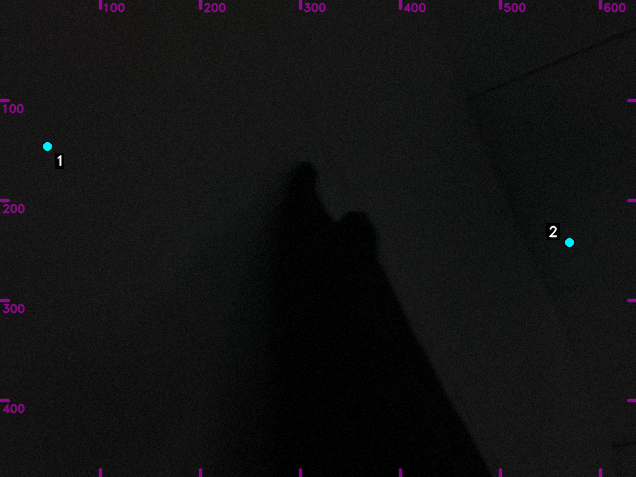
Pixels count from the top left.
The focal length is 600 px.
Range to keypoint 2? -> About 98.3 cm.
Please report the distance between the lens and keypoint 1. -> About 17.7 cm.
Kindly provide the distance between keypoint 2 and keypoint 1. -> About 94.5 cm.
